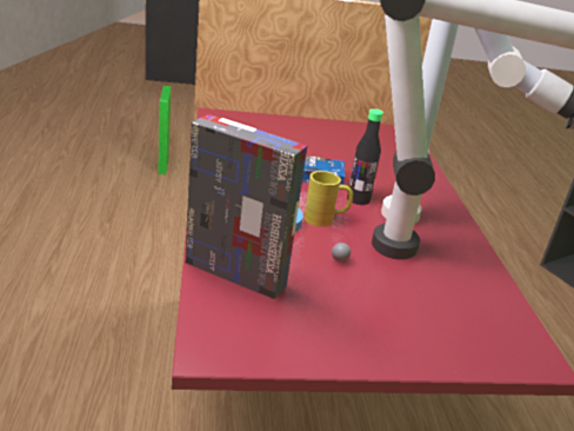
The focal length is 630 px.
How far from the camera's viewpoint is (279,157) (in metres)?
1.047

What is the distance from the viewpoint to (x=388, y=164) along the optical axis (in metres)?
1.778

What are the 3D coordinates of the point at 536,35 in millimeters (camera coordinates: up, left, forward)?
(323, -449, 1129)

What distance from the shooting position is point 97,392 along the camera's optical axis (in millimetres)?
1926

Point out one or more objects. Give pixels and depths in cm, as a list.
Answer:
- mug (324, 198): 139.5 cm
- bottle (366, 160): 148.6 cm
- box (242, 204): 112.2 cm

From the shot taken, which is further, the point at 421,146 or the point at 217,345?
the point at 421,146

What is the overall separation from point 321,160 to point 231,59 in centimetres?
48.0

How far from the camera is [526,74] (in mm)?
1314

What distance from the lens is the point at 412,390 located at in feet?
3.430

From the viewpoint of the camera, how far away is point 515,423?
2.010m

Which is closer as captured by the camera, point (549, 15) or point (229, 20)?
point (549, 15)

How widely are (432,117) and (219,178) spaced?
522mm

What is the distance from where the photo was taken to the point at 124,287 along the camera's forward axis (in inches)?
93.63

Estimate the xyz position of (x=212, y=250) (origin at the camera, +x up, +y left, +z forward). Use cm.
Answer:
(-6.6, 14.1, 119.9)

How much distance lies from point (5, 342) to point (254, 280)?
1257 mm

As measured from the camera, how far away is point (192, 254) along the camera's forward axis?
122.8 centimetres

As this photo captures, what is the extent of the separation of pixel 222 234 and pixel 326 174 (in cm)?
36.0
